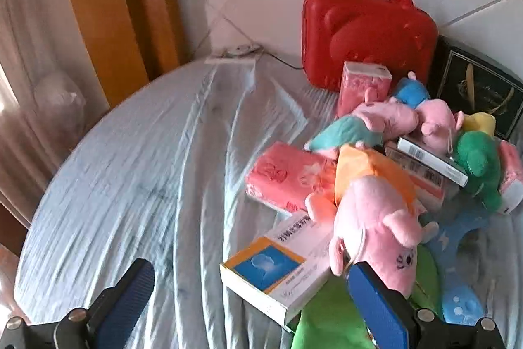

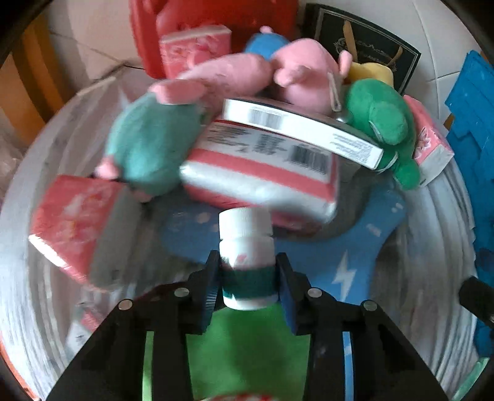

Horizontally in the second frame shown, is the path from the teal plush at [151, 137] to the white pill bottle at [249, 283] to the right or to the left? right
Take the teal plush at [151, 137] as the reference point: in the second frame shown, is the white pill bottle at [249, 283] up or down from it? down
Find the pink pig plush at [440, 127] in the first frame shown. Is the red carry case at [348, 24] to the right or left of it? left
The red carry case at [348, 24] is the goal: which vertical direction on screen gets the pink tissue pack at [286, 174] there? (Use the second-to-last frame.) up
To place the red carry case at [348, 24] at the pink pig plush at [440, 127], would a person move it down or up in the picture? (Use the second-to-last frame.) down
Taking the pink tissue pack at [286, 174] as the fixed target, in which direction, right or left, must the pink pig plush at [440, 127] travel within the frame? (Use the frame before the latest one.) left
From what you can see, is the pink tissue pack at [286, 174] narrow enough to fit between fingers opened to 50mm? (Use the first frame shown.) no
